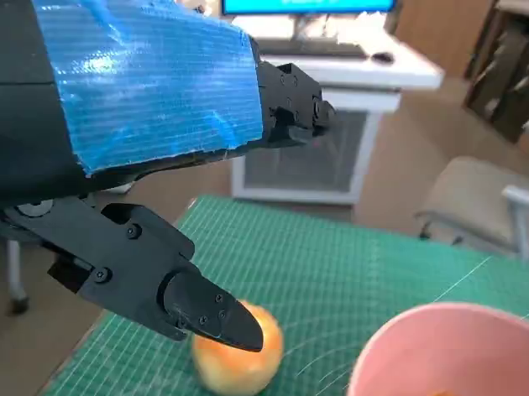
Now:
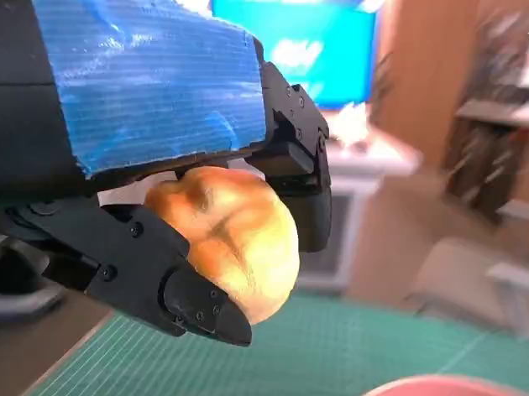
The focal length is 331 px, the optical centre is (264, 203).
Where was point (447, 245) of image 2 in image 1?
[462, 164]
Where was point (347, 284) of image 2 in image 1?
[358, 200]
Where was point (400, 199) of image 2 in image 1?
[415, 113]
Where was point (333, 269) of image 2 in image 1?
[345, 187]
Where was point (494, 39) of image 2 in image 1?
out of view
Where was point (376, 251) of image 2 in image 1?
[388, 168]
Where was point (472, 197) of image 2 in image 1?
[492, 110]
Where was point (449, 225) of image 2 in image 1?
[464, 140]
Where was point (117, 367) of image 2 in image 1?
hidden
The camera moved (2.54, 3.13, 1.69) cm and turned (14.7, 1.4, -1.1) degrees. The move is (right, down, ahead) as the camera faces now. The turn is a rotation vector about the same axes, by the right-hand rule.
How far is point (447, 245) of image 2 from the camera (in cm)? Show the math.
Match in image 1: (462, 164)
Lens distortion: small
With the camera's turn undone = (462, 164) rotated by (-14.7, -1.4, 1.1) degrees = (452, 253)
Shift in y = 253 - 245 = 8 px, too small to triangulate
Depth by eye ~ 124.1 cm
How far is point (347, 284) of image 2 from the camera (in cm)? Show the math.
Match in image 1: (358, 200)
Lens distortion: small
With the camera's turn undone = (358, 200) rotated by (-14.7, -1.4, 1.1) degrees = (351, 288)
Shift in x = 351 - 347 = 4 px, too small to triangulate
Depth by eye ~ 159.0 cm
